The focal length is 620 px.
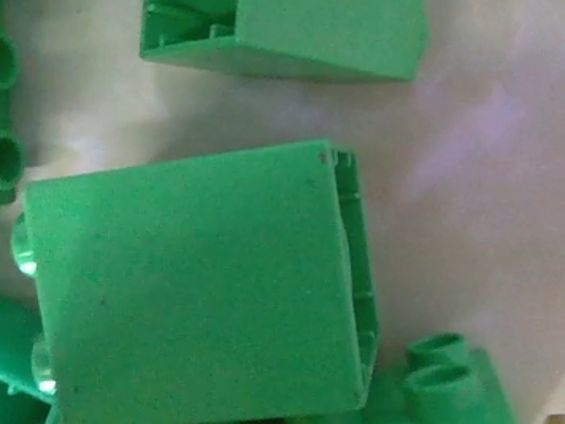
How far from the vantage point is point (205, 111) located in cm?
10.5

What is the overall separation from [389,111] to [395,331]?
3.6 cm

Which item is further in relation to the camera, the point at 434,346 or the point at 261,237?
the point at 434,346

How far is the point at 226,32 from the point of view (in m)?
0.077

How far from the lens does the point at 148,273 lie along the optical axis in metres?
0.075

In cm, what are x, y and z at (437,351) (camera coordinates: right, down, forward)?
(2.2, 2.0, 8.6)

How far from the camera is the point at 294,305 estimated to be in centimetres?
7.1

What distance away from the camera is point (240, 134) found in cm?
10.4

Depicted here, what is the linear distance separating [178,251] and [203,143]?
0.118 ft

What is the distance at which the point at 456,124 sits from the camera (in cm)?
9.7

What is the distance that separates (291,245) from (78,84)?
5.9cm

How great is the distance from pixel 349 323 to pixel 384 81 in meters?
0.040

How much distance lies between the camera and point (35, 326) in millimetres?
104

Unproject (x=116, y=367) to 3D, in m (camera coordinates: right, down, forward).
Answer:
(-0.020, 0.019, 0.076)

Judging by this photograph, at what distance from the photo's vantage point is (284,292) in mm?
71

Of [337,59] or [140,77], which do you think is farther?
[140,77]

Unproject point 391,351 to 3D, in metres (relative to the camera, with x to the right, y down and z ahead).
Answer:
(0.018, 0.023, 0.101)

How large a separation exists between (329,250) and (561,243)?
0.046 metres

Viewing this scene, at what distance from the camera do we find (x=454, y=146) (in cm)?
9.7

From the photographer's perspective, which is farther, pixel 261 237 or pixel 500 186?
pixel 500 186
